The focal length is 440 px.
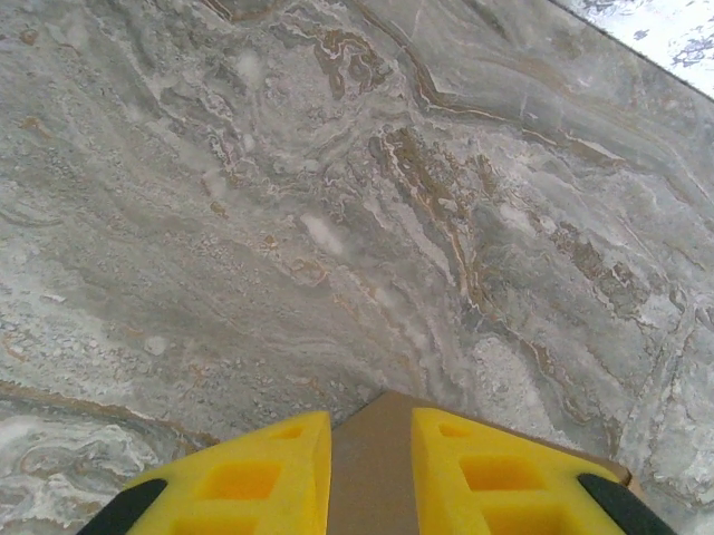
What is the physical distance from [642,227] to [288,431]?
1.361ft

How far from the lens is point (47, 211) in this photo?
0.725ft

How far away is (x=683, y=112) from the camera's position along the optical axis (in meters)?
0.428

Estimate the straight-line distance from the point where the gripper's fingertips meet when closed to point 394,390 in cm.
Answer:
20.0

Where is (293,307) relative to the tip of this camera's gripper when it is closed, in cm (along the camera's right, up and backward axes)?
(-4.3, 1.1, -17.3)

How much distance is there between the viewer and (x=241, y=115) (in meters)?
0.263

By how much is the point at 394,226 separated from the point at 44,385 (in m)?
0.215

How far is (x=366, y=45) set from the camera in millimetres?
299

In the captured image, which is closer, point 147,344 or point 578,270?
point 147,344

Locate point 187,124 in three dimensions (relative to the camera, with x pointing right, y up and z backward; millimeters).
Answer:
(-100, 83, -250)

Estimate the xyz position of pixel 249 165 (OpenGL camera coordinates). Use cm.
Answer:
(-6.8, 6.2, -26.2)

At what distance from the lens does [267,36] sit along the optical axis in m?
0.272

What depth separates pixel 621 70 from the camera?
39.7 cm

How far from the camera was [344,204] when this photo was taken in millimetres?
284

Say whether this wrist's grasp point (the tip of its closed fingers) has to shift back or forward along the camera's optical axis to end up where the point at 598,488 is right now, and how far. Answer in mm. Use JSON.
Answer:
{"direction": "back", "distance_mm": 34}

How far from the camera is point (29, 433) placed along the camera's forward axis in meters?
0.211

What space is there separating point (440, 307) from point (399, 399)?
0.230 feet

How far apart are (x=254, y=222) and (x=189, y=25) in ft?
0.400

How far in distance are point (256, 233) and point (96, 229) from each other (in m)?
0.083

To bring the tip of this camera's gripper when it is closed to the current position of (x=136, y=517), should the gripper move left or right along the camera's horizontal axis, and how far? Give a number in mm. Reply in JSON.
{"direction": "left", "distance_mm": 30}

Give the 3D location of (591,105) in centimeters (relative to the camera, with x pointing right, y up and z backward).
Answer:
(20.0, 14.2, -37.9)

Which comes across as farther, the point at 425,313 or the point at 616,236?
the point at 616,236

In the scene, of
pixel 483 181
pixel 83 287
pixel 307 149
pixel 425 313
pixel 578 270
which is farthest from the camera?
pixel 578 270

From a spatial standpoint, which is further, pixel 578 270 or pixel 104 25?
pixel 578 270

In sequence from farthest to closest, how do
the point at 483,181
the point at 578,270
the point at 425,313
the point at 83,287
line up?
the point at 578,270
the point at 483,181
the point at 425,313
the point at 83,287

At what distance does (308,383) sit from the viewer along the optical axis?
26.6cm

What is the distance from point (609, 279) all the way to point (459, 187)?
165 mm
